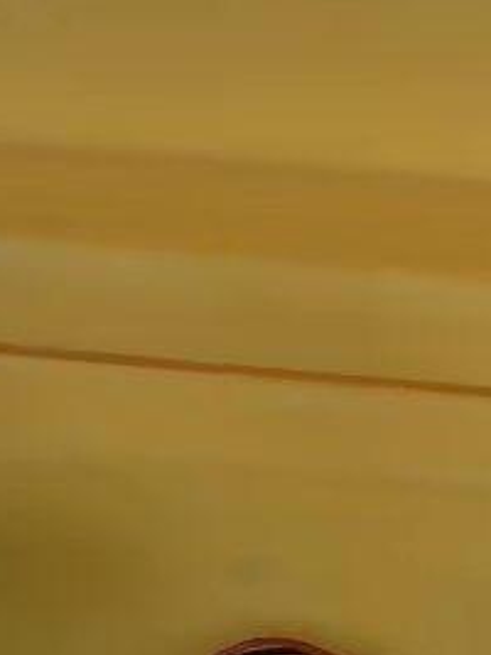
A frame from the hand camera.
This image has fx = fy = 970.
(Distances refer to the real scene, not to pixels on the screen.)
the spot at pixel [273, 396] to the spot at pixel [3, 533] dist: 10.7 cm.
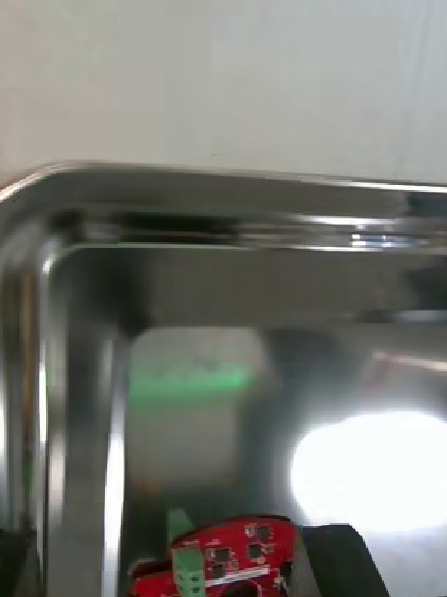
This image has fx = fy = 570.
the spot at pixel [336, 315] to the spot at pixel [176, 152] dist: 8.7 cm.
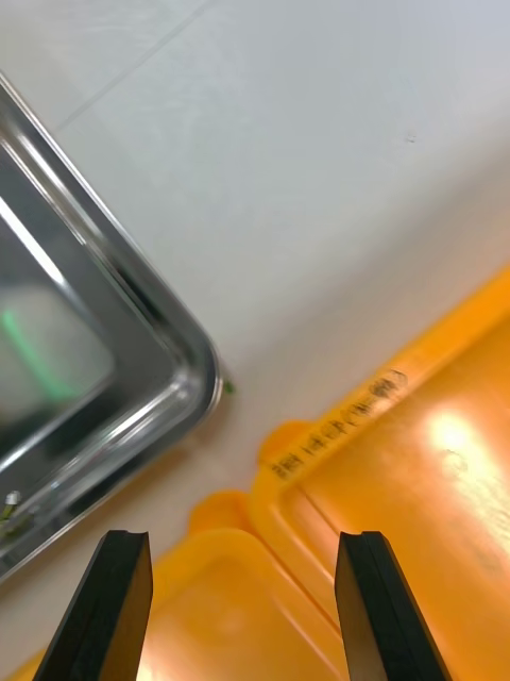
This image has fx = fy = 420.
the spot at pixel [148, 206] to the spot at pixel [476, 236] dist: 20.8 cm.
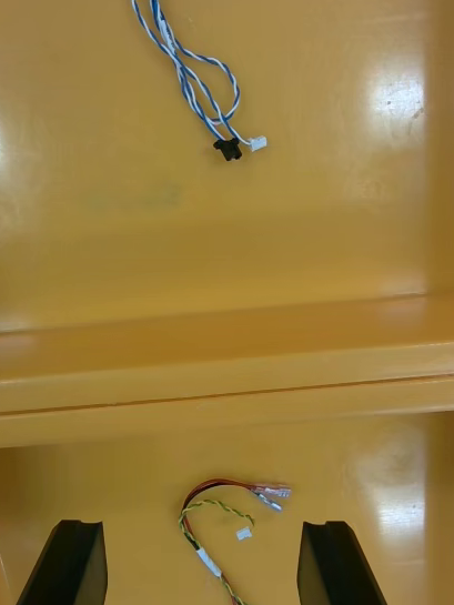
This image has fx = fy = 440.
the spot at pixel [117, 191] to the spot at pixel [451, 225] dist: 17.4 cm.
